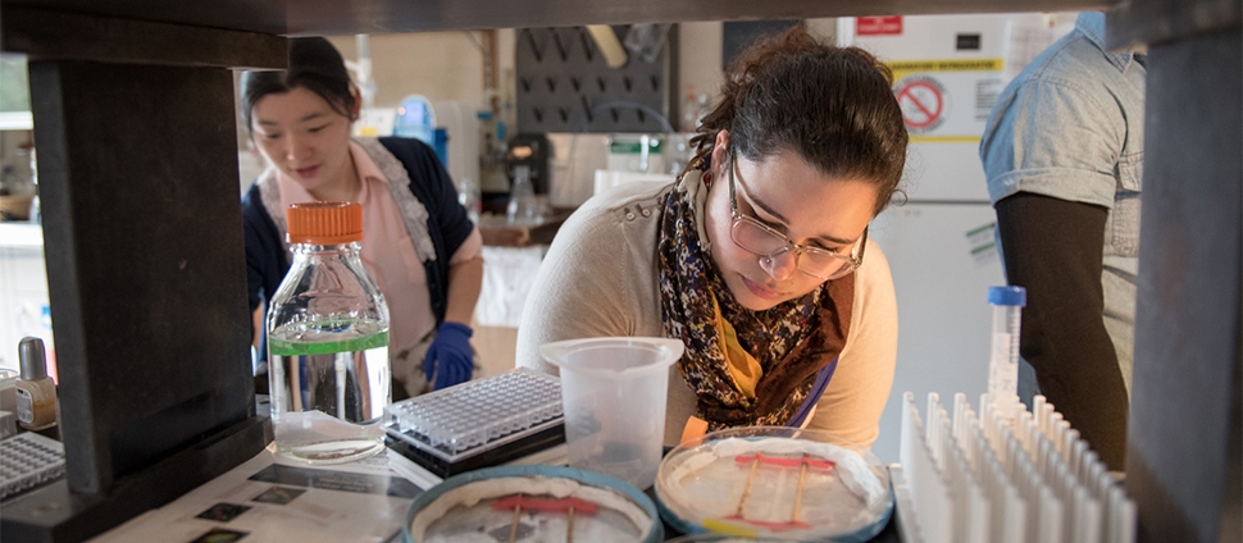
| the floral patterned scarf distance from lens | 1.201 meters |
| depth margin the eyeglasses @ <782, 243> over the glass bottle with orange cap @ <328, 341> | 0.167 meters |
| d(the glass bottle with orange cap @ <328, 341>, the eyeglasses @ <782, 243>) | 0.392 meters |
| depth reading for point <296, 293> | 0.890 meters |
| real distance the clear plastic beaker @ <615, 402> to the floral patterned scarf @ <741, 336> | 0.453 meters |
